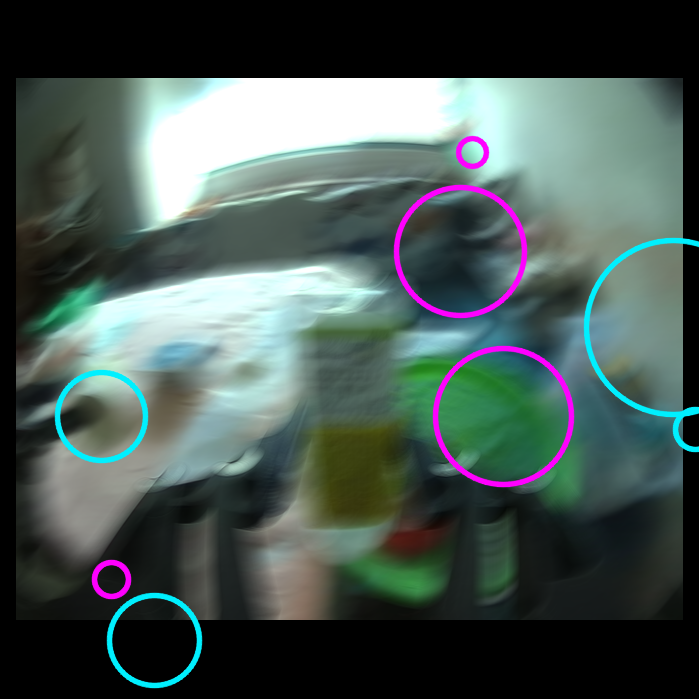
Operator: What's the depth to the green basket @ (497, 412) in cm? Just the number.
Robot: 29.6
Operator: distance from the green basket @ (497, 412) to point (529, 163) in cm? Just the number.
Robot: 115.6
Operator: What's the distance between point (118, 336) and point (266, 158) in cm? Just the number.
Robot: 178.6
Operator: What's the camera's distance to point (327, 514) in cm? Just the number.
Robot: 10.8
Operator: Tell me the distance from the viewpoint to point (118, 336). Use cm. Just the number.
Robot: 45.9
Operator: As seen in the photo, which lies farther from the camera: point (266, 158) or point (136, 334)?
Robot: point (266, 158)
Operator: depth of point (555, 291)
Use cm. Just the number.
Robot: 65.6
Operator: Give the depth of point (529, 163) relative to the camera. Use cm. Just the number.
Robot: 75.3
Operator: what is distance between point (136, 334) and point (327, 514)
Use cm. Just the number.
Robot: 58.2
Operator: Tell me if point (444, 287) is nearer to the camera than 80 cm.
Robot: no
